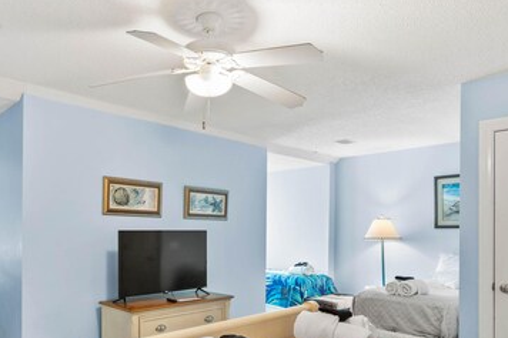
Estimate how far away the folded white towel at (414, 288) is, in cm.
411.3
